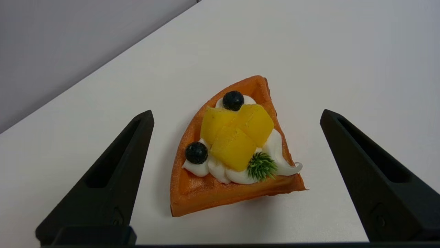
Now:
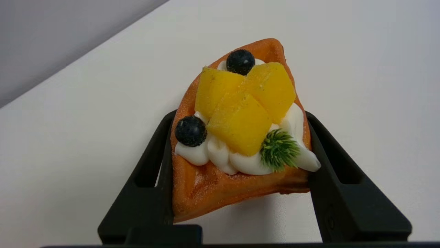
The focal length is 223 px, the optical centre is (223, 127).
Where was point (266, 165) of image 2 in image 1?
[252, 177]
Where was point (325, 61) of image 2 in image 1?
[310, 80]
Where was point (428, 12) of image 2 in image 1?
[401, 36]
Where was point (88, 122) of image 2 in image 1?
[101, 136]
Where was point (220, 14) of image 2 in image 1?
[217, 36]
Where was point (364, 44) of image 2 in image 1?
[345, 64]
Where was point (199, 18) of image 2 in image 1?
[198, 41]
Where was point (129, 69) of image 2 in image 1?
[136, 88]
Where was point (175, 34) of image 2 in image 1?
[176, 55]
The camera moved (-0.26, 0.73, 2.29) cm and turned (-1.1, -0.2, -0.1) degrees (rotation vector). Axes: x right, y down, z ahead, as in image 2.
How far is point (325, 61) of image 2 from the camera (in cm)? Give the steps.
In image 1: (310, 80)
Lens distortion: small
Corrected for the turn = (310, 80) rotated by (1.1, 0.2, 0.1) degrees = (311, 76)
Parallax in y = 76 − 61 = 15 px
Pixels from centre = 76 − 127 = -51 px
Depth = (focal length × move down − pixels from centre × move ahead) ÷ parallax = (223 × 0.73 − (-51) × 2.29) ÷ 15 = (162.79 − (-116.79)) ÷ 15 = 279.58 ÷ 15 = 18.6 cm
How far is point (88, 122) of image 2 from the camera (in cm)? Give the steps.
In image 1: (101, 136)
Lens distortion: small
Corrected for the turn = (101, 136) rotated by (1.1, 0.2, 0.1) degrees = (102, 131)
Parallax in x = 102 − 88 = 14 px
Pixels from centre = 102 − 223 = -121 px
Depth = (focal length × move right − pixels from centre × move ahead) ÷ parallax = (223 × (-0.26) − (-121) × 2.29) ÷ 14 = (-57.98 − (-277.09)) ÷ 14 = 219.11 ÷ 14 = 15.7 cm
